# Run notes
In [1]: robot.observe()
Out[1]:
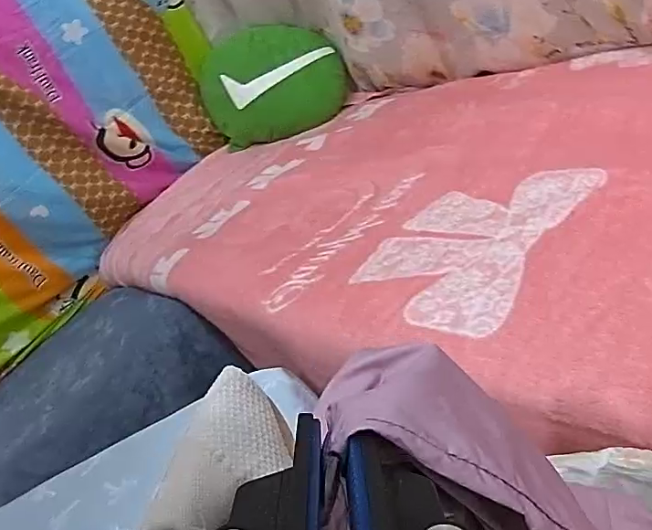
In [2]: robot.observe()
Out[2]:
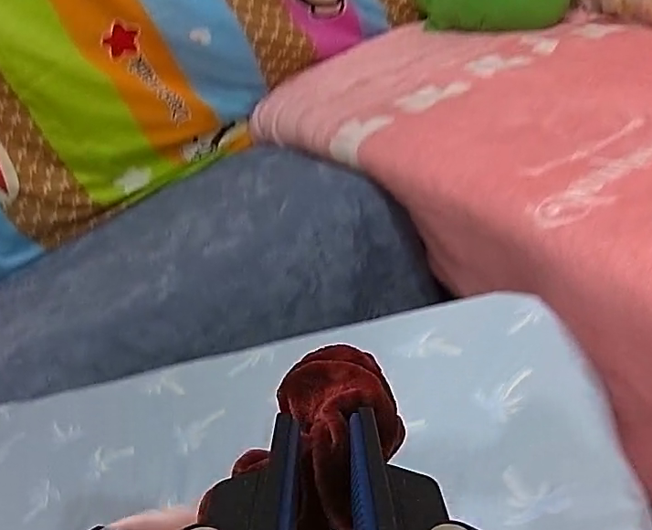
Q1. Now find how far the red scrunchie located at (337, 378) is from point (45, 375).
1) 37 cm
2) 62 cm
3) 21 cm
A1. 2) 62 cm

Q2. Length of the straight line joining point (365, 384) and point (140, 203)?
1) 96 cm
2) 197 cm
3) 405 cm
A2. 1) 96 cm

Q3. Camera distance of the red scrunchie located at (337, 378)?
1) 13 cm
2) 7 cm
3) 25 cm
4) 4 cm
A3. 1) 13 cm

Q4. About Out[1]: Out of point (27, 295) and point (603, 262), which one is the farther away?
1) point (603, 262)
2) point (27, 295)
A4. 2) point (27, 295)

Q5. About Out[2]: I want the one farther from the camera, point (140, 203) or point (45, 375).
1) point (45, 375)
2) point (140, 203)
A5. 2) point (140, 203)

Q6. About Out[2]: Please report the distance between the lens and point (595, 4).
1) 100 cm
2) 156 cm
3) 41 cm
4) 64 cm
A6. 1) 100 cm

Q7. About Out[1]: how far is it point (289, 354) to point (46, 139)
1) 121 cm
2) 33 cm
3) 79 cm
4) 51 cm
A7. 3) 79 cm

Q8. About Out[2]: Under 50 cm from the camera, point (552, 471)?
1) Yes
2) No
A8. 1) Yes

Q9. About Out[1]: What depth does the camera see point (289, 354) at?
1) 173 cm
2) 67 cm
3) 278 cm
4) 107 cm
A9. 2) 67 cm

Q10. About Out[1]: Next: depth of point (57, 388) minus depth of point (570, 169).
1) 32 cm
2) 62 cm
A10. 1) 32 cm

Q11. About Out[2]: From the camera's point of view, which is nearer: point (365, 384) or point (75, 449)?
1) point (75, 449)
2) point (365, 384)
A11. 2) point (365, 384)

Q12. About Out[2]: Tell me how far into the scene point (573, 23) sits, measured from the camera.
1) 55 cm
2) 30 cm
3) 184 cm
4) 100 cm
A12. 4) 100 cm

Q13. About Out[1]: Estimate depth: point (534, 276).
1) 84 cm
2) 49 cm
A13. 2) 49 cm

